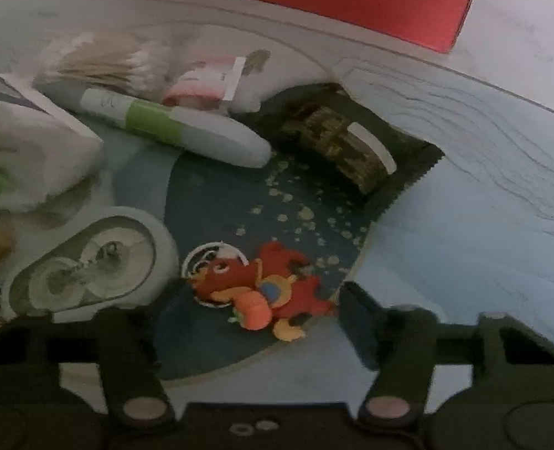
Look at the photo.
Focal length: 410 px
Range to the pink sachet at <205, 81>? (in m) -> 0.202m
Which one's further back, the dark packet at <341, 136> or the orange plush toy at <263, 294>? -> the dark packet
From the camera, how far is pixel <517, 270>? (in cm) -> 18.3cm
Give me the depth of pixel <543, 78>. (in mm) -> 271mm
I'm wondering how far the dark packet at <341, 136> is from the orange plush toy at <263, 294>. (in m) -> 0.081m
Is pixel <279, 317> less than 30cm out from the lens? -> yes
